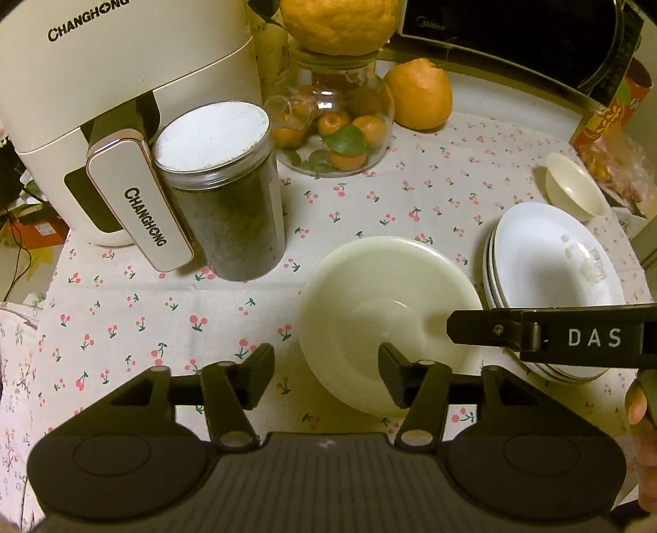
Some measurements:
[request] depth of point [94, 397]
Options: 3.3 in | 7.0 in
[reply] 7.0 in
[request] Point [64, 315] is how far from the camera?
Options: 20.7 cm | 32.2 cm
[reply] 20.7 cm
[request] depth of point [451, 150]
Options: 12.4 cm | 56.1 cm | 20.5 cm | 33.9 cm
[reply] 33.9 cm
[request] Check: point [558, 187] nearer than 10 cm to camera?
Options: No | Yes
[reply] No
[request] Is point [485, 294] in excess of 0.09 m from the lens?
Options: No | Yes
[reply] Yes
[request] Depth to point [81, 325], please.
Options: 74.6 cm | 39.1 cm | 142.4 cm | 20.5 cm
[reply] 20.5 cm
